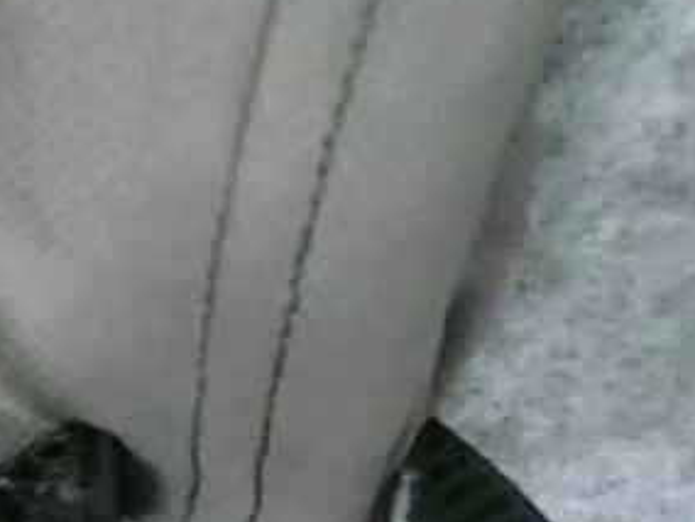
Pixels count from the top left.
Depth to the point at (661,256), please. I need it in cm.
11.3 cm.

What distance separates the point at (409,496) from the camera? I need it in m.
0.117 m.

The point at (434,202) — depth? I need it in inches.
4.0 in.

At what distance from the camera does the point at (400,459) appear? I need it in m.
0.118 m.

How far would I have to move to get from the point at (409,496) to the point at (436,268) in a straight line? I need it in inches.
1.0 in.

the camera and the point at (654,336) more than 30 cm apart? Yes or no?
No.

